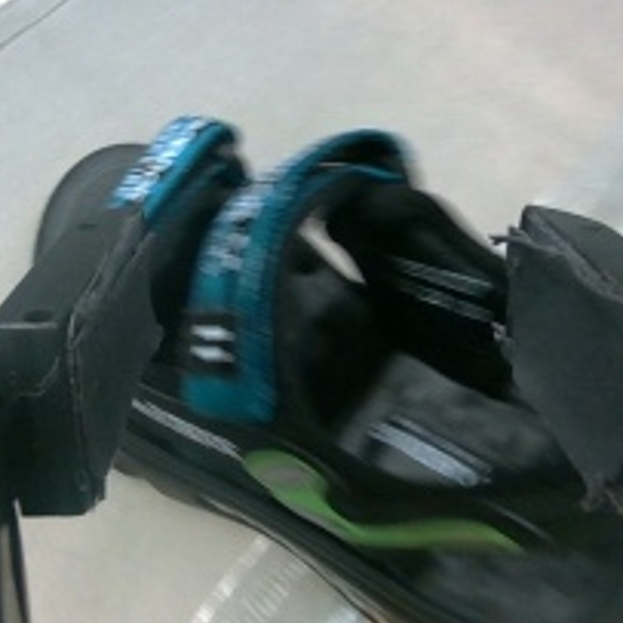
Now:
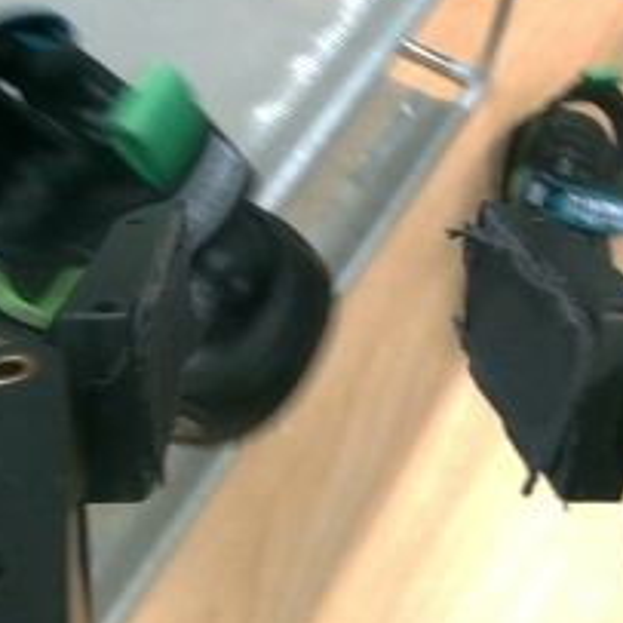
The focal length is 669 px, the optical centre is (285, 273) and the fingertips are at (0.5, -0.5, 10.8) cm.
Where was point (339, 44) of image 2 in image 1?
[612, 174]
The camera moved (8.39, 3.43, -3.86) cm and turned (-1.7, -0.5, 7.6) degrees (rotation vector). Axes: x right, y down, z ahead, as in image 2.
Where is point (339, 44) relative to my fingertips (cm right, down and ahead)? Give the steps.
Same point in image 1: (612, 174)
Lens distortion: small
Without the rotation = (612, 174) rotated by (1.7, 0.5, -7.6) degrees = (604, 110)
Disparity in x = 604 − 339 = 265 px
Pixels from centre = 604 − 285 = 319 px
Depth = (focal length × move right − pixels from centre × move ahead) / disparity = (669 × 8.39 − 319 × (-3.86)) / 265 = (5612.91 − (-1231.34)) / 265 = 6844.25 / 265 = 25.8 cm
Right of the camera = (x − centre x) × depth / focal length = (339 − 285) × 25.8 / 669 = 2.1 cm
Down from the camera = (y − centre y) × depth / focal length = (44 − 273) × 25.8 / 669 = -8.8 cm
From the fingertips = (right, down, depth) − fingertips = (2.1, -8.8, 25.8) − (0.5, -0.5, 10.8) = (1.6, -8.3, 15.0) cm
Between the fingers? no
